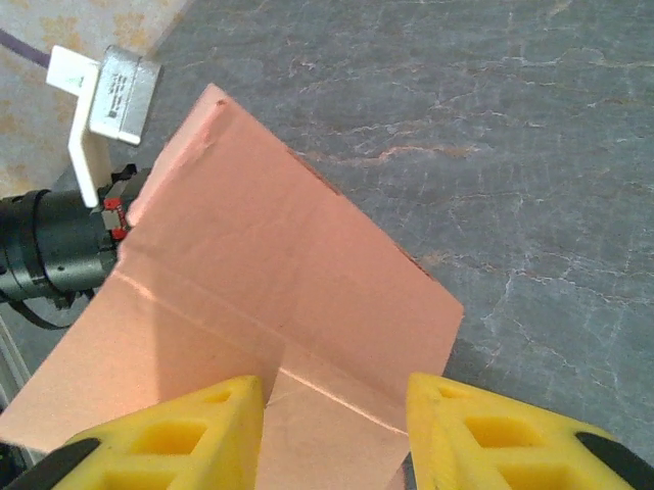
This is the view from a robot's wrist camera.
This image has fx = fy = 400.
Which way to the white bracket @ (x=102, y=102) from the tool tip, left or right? Left.
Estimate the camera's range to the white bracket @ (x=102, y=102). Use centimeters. 18.3 cm.
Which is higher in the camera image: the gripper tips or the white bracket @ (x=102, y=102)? The white bracket @ (x=102, y=102).
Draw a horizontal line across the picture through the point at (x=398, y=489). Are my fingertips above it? Yes.
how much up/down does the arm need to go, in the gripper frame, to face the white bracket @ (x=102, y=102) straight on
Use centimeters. 5.0 cm up.
